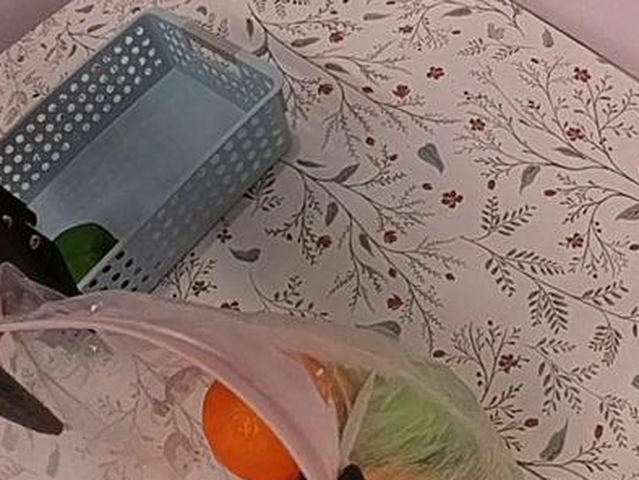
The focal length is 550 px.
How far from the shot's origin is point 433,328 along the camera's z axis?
39.9 centimetres

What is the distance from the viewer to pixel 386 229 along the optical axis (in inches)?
17.47

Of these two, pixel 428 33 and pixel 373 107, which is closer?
pixel 373 107

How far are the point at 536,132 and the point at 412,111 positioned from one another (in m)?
0.115

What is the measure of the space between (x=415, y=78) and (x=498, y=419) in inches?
12.57

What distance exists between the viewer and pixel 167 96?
1.821ft

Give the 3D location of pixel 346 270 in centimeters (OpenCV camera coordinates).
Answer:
(2.1, 2.4, 43.5)

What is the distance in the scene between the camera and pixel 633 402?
13.48 inches

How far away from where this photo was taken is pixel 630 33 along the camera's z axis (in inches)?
17.64

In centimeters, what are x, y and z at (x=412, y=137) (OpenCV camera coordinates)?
(8.3, -9.1, 48.0)

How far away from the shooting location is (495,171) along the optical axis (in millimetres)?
448

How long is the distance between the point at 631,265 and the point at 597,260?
0.029 m

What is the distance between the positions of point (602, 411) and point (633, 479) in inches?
2.20

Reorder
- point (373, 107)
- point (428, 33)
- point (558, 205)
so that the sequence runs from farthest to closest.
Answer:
1. point (428, 33)
2. point (373, 107)
3. point (558, 205)

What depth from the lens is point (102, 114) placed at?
54.0 cm

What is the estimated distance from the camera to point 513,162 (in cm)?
44.9

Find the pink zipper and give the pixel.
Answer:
(175, 339)

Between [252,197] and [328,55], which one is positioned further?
[328,55]
